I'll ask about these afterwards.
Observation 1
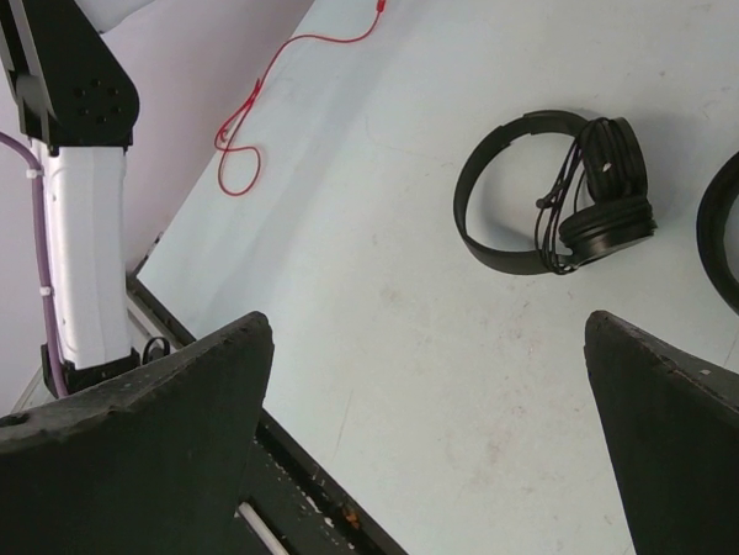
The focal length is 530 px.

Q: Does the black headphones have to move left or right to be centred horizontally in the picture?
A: left
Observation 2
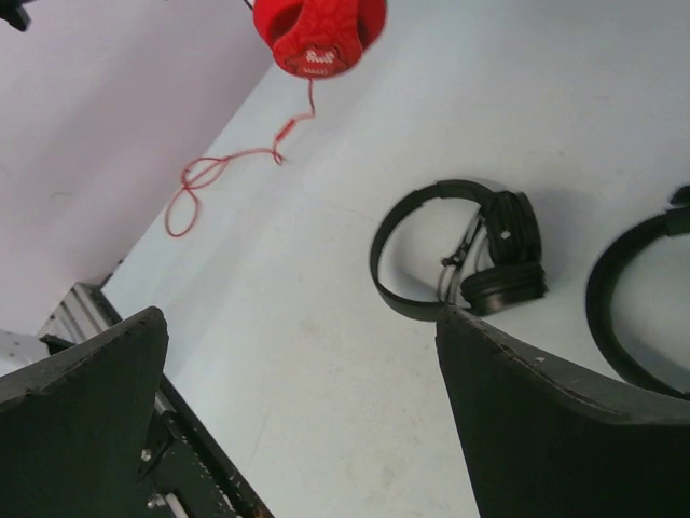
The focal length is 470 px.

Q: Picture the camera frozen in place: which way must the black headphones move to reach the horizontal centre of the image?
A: left
